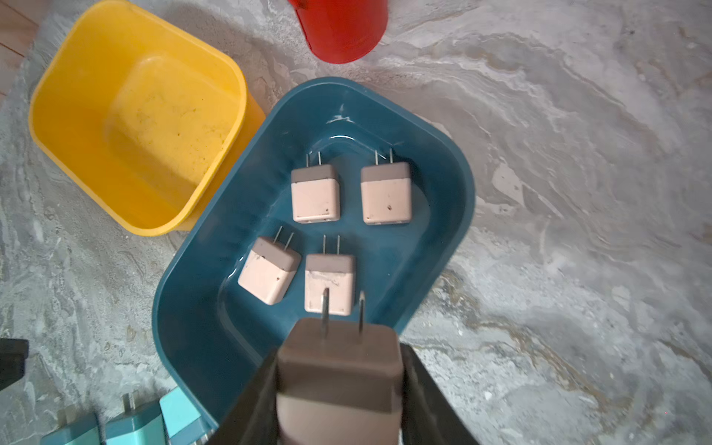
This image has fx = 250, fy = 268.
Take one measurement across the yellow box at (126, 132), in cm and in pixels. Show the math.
Actual size ≈ 15.9 cm
Edges: (86, 193), (193, 36)
Size in the image = sqrt((193 - 86)^2 + (193 - 36)^2) = 190 px
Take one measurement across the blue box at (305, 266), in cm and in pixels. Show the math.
Actual size ≈ 24.5 cm
Edges: (205, 417), (409, 112)
Size in the image = sqrt((409 - 205)^2 + (417 - 112)^2) = 367 px
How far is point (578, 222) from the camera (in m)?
0.197
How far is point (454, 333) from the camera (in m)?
0.206
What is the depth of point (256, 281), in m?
0.223
